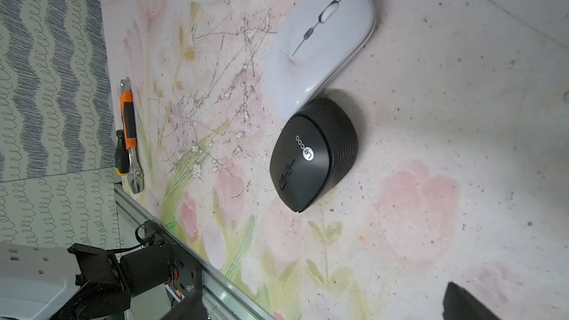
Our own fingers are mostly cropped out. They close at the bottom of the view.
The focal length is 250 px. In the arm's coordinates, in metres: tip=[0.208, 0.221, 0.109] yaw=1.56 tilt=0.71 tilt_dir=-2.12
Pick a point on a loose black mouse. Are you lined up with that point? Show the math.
Loose black mouse: pixel (309, 155)
Where the gripper would land if lowered vertically: (409, 225)
Gap right in the picture ~ -0.063 m
Gap up in the picture ~ 0.043 m
Picture right, in the arm's axes = (cos(yaw), sin(yaw)) = (cos(1.56), sin(1.56)) = (0.011, 1.000)
Picture up, in the arm's axes = (-sin(yaw), cos(yaw)) = (-1.000, 0.011)
Move = gap right * picture right + gap up * picture up = -0.063 * (0.011, 1.000) + 0.043 * (-1.000, 0.011) = (-0.044, -0.063) m
New position = tip + move = (0.208, 0.221) + (-0.044, -0.063) = (0.164, 0.158) m
Distance to move = sqrt((-0.044)**2 + (-0.063)**2) = 0.077 m
Lined up (within 0.02 m)? 0.077 >= 0.02, so no
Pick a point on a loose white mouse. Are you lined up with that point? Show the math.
Loose white mouse: pixel (318, 43)
Where the gripper would land if lowered vertically: (409, 225)
Gap right in the picture ~ -0.058 m
Gap up in the picture ~ 0.114 m
Picture right, in the arm's axes = (cos(yaw), sin(yaw)) = (cos(1.56), sin(1.56)) = (0.011, 1.000)
Picture up, in the arm's axes = (-sin(yaw), cos(yaw)) = (-1.000, 0.011)
Move = gap right * picture right + gap up * picture up = -0.058 * (0.011, 1.000) + 0.114 * (-1.000, 0.011) = (-0.115, -0.057) m
New position = tip + move = (0.208, 0.221) + (-0.115, -0.057) = (0.093, 0.164) m
Distance to move = sqrt((-0.115)**2 + (-0.057)**2) = 0.128 m
Lined up (within 0.02 m)? 0.128 >= 0.02, so no
